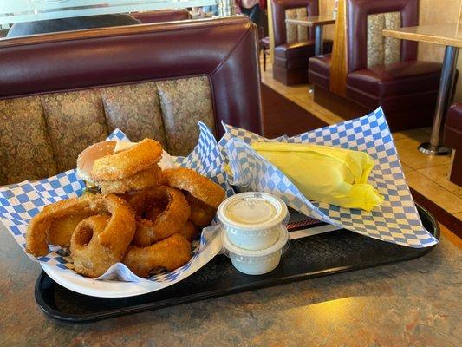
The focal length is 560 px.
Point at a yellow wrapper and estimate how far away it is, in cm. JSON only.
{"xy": [324, 172], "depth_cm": 59.4}
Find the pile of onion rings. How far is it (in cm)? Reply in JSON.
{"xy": [128, 215], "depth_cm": 53.5}
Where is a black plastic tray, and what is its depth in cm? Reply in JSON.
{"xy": [230, 278], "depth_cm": 54.1}
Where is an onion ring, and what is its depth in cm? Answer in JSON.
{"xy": [83, 210], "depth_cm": 56.7}
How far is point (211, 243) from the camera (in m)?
0.552
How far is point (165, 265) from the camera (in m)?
0.528
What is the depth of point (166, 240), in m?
0.538
